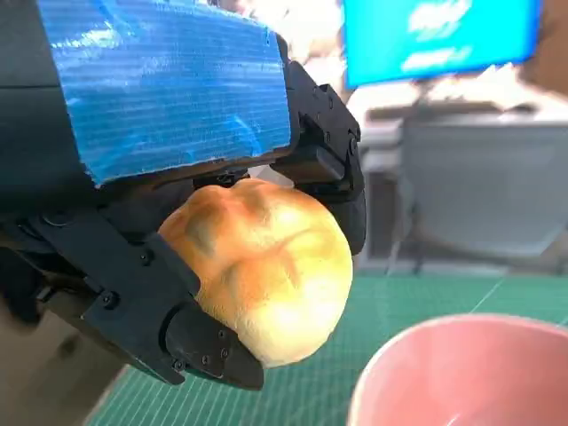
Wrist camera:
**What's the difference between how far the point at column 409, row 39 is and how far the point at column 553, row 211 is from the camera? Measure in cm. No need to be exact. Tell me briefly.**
Around 22 centimetres, I think.

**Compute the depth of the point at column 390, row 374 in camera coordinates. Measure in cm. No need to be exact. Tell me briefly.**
Approximately 22 centimetres.

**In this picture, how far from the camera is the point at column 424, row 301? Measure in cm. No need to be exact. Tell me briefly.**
41 centimetres, roughly.

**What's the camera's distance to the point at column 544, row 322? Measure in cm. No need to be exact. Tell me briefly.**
36 centimetres.

